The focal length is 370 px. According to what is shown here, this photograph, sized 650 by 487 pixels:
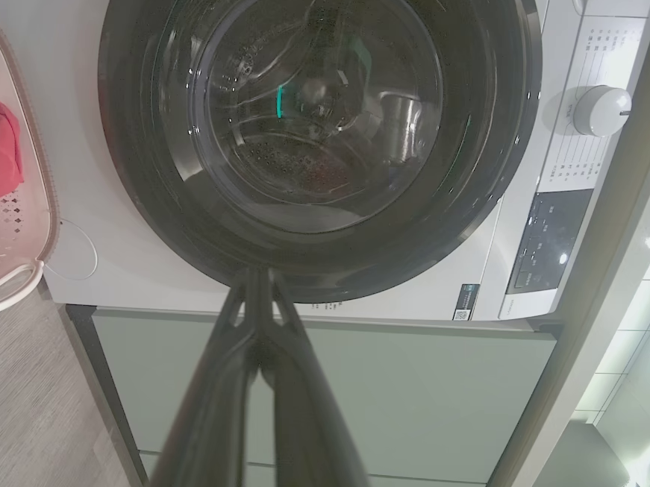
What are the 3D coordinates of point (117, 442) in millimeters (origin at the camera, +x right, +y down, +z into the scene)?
(-548, 533, 871)

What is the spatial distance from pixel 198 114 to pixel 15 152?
22.7 centimetres

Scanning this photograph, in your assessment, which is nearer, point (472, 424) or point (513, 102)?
point (513, 102)

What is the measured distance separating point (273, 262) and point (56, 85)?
0.376 m

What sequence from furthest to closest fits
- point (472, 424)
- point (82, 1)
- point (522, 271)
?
point (472, 424), point (522, 271), point (82, 1)

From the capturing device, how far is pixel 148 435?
30.93 inches

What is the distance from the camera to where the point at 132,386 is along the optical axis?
2.315 feet

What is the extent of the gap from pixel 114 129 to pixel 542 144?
534 mm

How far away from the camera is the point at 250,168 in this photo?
0.516 meters

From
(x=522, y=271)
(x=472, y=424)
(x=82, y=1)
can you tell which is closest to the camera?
(x=82, y=1)

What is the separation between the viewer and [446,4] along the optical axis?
15.84 inches

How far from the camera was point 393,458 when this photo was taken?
790 millimetres

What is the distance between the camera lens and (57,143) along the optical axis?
1.541 ft

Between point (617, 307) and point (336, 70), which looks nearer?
point (336, 70)

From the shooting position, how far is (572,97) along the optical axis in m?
0.475

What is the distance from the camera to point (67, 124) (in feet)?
1.507

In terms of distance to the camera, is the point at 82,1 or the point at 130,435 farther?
the point at 130,435

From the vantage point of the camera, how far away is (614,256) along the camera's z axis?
565 mm

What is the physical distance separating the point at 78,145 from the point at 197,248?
224 mm

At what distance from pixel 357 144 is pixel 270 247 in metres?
0.179

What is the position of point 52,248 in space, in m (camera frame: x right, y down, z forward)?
(-0.360, 0.006, 0.434)

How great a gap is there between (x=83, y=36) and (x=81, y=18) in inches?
0.80

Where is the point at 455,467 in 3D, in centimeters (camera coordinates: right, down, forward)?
(27.9, 48.0, 79.5)
